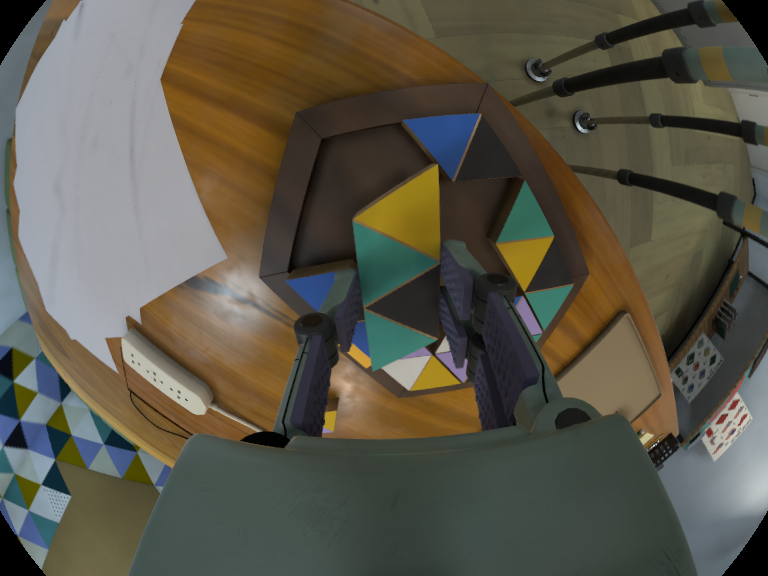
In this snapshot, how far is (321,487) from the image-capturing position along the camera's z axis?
0.096ft

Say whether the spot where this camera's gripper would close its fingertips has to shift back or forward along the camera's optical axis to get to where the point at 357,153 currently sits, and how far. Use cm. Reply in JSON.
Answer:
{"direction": "forward", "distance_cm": 3.3}

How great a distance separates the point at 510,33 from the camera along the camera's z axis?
57.7cm

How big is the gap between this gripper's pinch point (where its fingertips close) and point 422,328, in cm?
3.3

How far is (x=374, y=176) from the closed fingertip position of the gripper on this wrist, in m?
0.090

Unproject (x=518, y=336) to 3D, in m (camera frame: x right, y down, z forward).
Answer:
(0.034, 0.012, 0.061)

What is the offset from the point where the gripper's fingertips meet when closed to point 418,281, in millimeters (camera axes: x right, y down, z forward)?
(10, -8, 9)

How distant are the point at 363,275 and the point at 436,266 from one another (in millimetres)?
38

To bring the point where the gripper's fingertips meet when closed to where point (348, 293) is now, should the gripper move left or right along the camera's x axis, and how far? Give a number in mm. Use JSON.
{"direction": "left", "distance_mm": 24}

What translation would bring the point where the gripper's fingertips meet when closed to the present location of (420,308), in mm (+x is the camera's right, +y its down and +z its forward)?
(12, 7, 17)

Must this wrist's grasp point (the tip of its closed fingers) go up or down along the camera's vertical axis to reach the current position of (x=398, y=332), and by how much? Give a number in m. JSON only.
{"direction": "down", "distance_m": 0.022}

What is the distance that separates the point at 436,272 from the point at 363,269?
0.038 m

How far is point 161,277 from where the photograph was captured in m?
0.222

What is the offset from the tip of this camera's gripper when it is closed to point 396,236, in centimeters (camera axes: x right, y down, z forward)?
(-0.2, -3.0, -0.1)

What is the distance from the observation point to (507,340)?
2.47 inches

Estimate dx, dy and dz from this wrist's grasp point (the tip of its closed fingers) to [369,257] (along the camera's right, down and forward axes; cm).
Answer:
(-1.6, -2.0, 0.4)

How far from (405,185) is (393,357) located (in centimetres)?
10.2

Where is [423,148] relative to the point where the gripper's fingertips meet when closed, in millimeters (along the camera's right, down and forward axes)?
(17, -93, 23)

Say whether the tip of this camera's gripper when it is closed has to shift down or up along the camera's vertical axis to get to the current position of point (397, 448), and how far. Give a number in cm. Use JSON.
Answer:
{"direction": "down", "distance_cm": 2.3}

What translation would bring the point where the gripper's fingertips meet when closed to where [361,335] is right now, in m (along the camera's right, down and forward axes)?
(-0.026, 0.033, 0.076)
